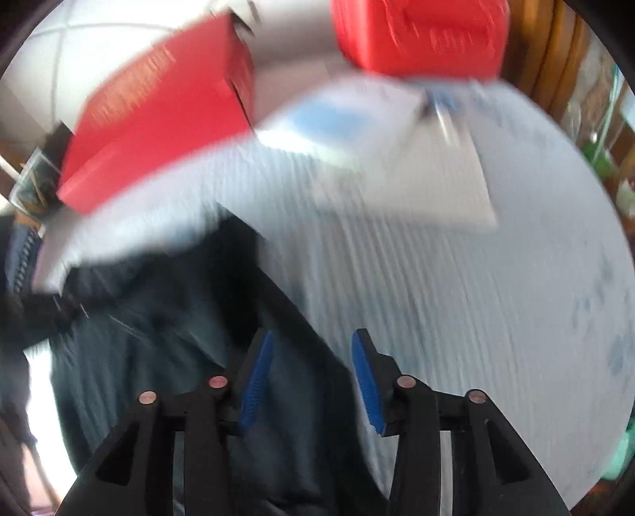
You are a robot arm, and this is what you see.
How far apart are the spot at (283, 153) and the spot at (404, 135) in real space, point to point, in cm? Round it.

13 centimeters

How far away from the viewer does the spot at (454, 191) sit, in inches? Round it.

8 inches

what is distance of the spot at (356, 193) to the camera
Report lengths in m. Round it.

0.21 meters

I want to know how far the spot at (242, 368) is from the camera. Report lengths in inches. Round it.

3 inches

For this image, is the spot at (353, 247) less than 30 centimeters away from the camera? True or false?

true

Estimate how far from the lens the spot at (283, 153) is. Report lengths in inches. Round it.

10 inches

